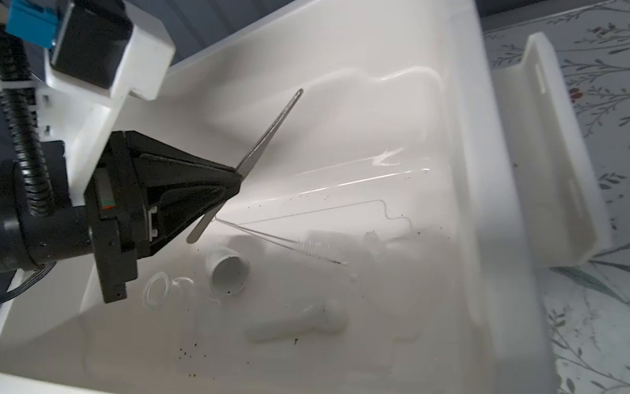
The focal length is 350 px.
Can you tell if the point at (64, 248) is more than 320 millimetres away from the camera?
No.
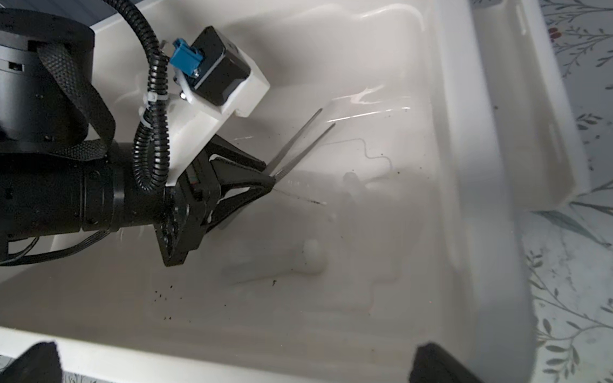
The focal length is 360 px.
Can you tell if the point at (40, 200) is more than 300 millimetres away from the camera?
No.
